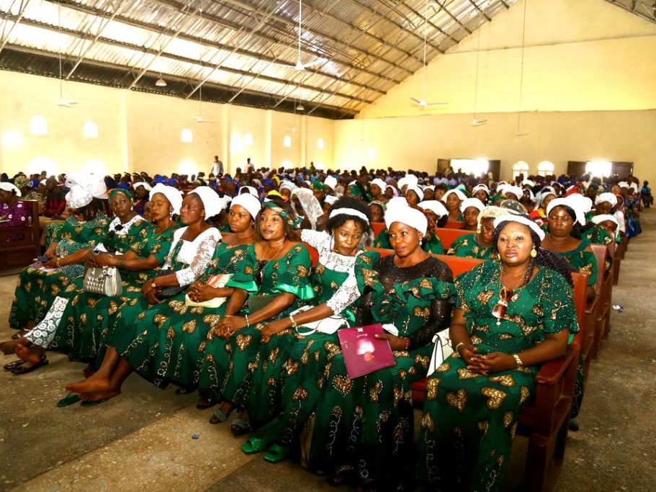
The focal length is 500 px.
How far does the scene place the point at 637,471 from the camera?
2.54 m

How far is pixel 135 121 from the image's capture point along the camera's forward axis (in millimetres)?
18638

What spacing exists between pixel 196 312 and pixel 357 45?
19206 millimetres

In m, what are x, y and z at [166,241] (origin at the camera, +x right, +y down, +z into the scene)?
(-1.24, -0.03, 3.92)

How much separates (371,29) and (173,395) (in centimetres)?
1907

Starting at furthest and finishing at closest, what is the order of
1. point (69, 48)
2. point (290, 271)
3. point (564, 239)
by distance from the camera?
point (69, 48) → point (564, 239) → point (290, 271)

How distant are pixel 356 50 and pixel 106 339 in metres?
19.4

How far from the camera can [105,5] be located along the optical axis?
44.7 ft

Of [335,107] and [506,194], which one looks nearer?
[506,194]

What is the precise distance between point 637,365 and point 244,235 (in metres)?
3.22

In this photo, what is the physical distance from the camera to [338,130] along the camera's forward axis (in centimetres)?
2760

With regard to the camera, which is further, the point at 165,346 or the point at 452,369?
the point at 165,346

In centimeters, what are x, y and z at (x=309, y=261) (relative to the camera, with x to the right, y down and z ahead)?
(-12, 9, 313)

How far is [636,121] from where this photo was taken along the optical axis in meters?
19.3

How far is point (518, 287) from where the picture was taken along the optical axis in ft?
7.95

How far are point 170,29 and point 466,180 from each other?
10.4 meters

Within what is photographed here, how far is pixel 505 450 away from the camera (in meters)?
2.11

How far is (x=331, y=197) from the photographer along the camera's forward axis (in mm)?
8564

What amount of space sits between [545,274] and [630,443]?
1253 mm

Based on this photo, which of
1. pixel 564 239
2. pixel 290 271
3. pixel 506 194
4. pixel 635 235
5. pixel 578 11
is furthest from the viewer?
pixel 578 11

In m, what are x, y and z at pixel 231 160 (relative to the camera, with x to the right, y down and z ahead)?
(-4.28, -3.81, 22.49)

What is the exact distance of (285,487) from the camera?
8.04ft

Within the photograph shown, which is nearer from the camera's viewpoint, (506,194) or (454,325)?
(454,325)
